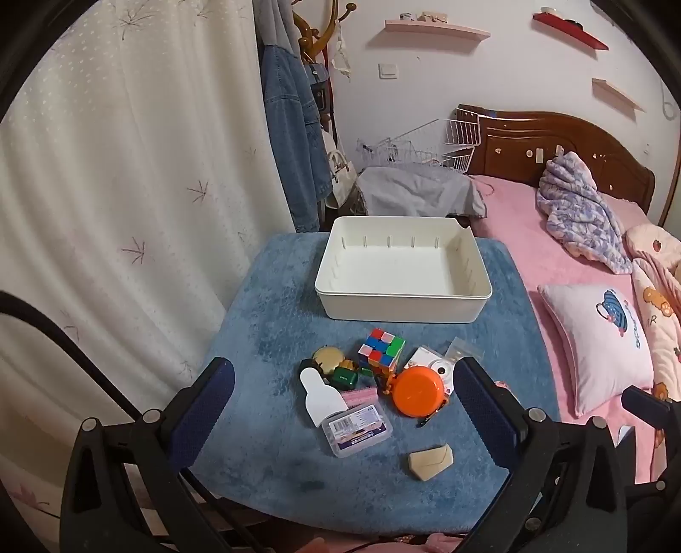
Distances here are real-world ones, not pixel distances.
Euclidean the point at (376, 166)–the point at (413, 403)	108.6cm
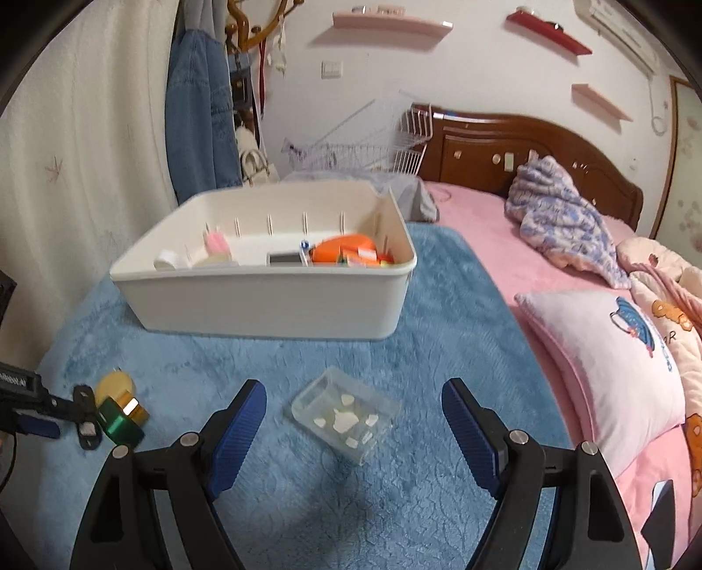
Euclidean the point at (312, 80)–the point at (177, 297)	120.0cm
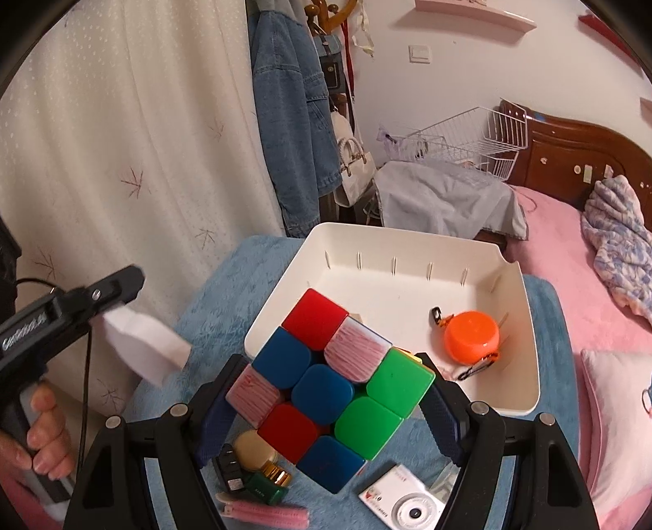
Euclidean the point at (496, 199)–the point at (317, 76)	66.1cm
